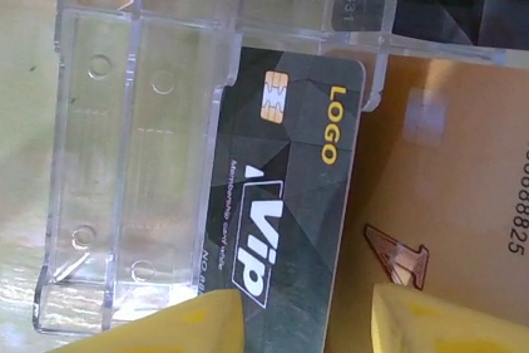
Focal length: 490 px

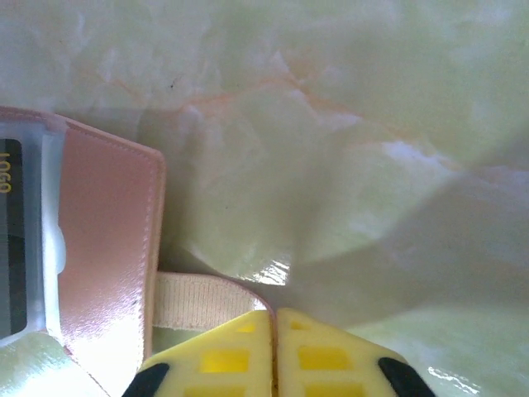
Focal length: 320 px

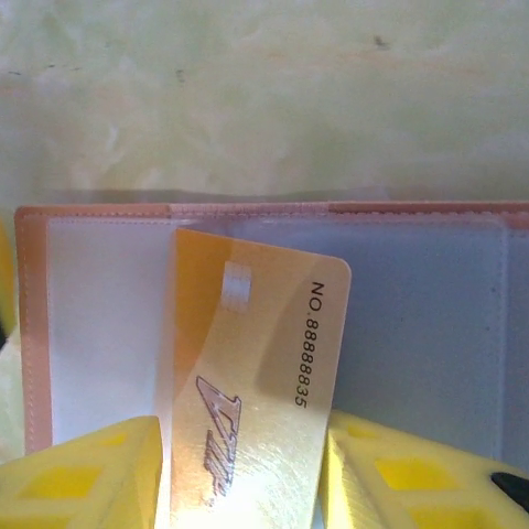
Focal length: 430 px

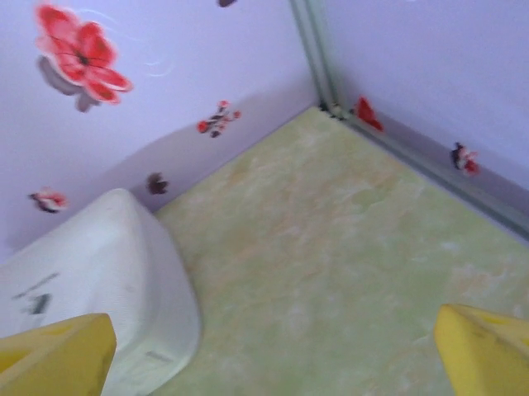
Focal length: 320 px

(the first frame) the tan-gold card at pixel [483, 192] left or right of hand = Right
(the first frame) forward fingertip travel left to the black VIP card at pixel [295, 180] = 2 centimeters
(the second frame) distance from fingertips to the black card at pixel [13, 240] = 10 centimeters
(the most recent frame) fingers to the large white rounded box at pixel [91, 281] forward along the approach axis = 18 centimeters
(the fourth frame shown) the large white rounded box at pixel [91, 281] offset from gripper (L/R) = 17 centimeters to the left
